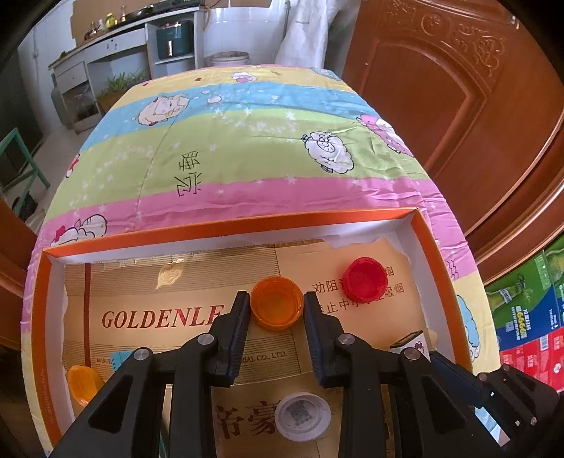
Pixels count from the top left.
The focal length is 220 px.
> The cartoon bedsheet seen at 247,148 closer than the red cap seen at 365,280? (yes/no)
No
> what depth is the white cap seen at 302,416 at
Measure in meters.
0.095
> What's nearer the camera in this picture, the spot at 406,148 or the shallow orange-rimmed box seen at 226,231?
shallow orange-rimmed box seen at 226,231
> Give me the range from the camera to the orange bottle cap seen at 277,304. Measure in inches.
4.8
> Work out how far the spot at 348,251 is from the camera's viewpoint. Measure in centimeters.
15.3
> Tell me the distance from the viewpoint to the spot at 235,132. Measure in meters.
0.216
